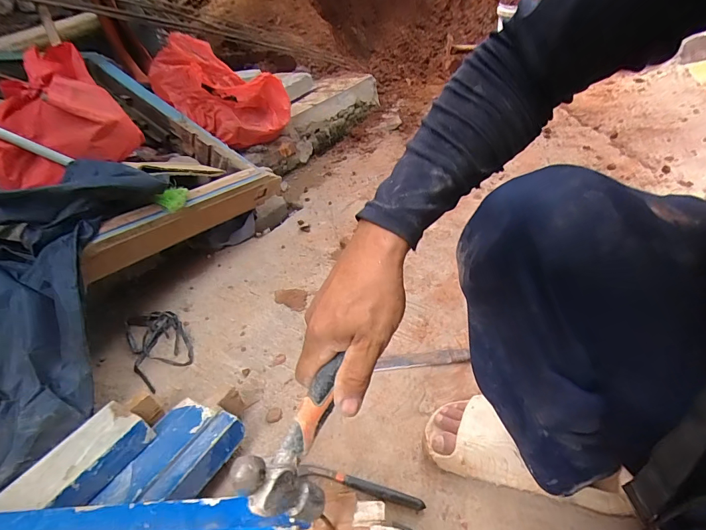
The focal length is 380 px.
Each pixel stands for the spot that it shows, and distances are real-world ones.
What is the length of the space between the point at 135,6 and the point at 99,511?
1.436m

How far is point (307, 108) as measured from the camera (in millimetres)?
1656

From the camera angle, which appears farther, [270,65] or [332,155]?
[270,65]

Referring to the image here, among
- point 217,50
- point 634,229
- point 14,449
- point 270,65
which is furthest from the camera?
point 270,65

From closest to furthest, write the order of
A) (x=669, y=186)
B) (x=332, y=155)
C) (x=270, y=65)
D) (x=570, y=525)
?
(x=570, y=525) < (x=669, y=186) < (x=332, y=155) < (x=270, y=65)

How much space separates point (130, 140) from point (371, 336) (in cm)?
95.6

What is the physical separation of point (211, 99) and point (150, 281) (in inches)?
24.92

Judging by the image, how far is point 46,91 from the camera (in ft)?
2.643

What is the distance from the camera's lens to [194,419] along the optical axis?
614 mm

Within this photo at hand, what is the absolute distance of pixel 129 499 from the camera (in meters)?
0.525

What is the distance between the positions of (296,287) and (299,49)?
1.878 metres

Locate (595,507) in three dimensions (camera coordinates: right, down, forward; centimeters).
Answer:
(32.2, 32.2, 50.2)

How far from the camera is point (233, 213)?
1.073m

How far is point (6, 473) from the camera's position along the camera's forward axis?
581 mm

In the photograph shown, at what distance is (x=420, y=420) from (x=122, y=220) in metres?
0.730

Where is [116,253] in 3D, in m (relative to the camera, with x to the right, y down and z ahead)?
(-0.509, -0.025, 0.813)

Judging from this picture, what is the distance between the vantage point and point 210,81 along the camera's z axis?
124.4 cm

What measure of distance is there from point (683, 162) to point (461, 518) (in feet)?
4.651

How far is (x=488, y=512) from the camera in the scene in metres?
0.523

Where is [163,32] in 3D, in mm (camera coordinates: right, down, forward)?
(-684, -837, 1364)

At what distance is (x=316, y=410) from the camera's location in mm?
300

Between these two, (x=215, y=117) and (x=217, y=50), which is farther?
(x=217, y=50)

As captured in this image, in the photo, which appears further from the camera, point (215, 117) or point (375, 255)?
point (215, 117)
